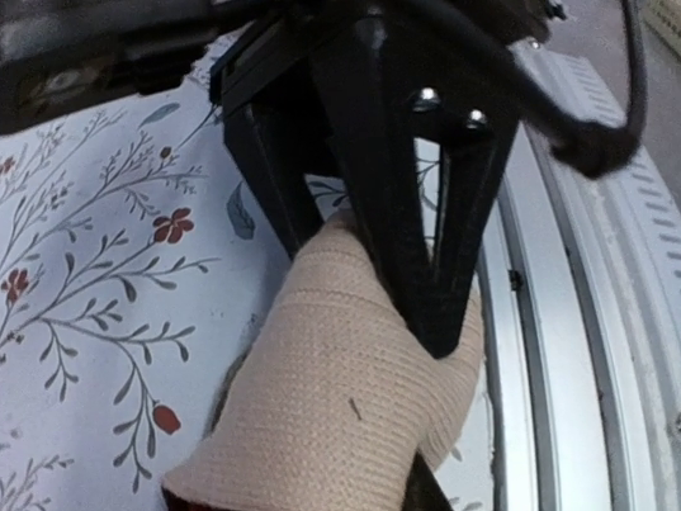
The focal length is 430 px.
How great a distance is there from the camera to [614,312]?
149 millimetres

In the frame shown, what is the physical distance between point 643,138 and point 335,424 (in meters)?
0.269

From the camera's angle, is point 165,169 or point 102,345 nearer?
point 102,345

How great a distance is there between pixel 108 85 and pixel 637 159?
262mm

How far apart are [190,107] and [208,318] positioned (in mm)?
129

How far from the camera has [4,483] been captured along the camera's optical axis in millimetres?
98

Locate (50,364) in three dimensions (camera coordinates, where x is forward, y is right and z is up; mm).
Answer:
(126, -102, -38)

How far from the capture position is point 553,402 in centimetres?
12.9

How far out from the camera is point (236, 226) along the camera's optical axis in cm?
16.6

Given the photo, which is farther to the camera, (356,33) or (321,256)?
(321,256)

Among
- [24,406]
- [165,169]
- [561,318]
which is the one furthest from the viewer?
[165,169]

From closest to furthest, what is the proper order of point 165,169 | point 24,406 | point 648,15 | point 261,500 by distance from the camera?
point 261,500
point 24,406
point 165,169
point 648,15

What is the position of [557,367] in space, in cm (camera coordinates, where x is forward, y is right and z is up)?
(13.6, 7.6, -3.9)

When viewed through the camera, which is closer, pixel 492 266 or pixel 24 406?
pixel 24 406

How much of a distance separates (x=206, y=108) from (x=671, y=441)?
0.854ft

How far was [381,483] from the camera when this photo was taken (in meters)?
0.076

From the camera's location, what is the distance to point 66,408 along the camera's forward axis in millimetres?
117

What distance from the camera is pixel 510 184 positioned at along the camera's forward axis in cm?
18.9

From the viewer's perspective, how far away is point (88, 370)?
12.6 centimetres

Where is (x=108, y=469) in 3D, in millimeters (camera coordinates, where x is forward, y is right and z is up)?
(108, -71, -65)

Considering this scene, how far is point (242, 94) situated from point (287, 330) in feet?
0.231

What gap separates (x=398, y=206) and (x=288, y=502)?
0.064 meters

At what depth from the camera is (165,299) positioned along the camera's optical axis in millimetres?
145
